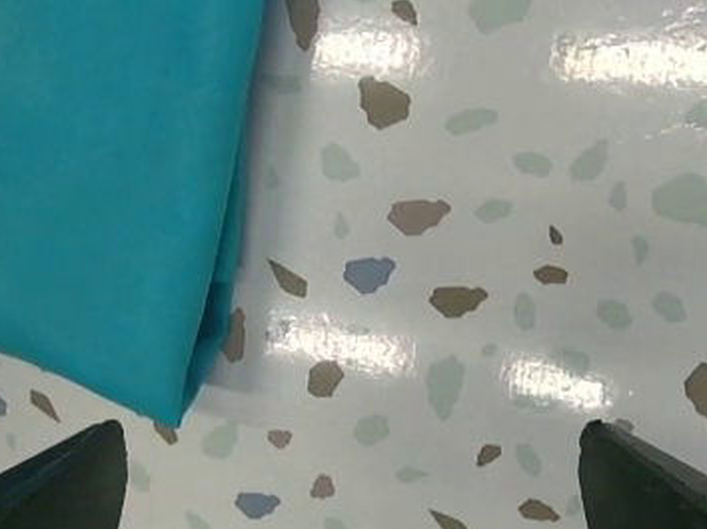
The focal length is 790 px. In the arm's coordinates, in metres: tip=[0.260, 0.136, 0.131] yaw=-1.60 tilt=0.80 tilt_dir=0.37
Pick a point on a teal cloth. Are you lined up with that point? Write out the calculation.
Teal cloth: pixel (36, 24)
Going straight down, the gripper lands at: (488, 349)
Offset right in the image ≈ -0.154 m
Offset up in the image ≈ 0.110 m
Image right, in the arm's axes = (cos(yaw), sin(yaw)) = (cos(-1.60), sin(-1.60)) = (-0.029, -1.000)
Image up, in the arm's axes = (-sin(yaw), cos(yaw)) = (1.000, -0.029)
Move = offset right · image right + offset up · image up = -0.154 · (-0.029, -1.000) + 0.110 · (1.000, -0.029) = (0.114, 0.151) m
Target = tip + move = (0.260, 0.136) + (0.114, 0.151) = (0.374, 0.287) m
Length of the move = √(0.114² + 0.151²) = 0.189 m
Lined up (within 0.02 m)? 0.189 ≥ 0.02, so no
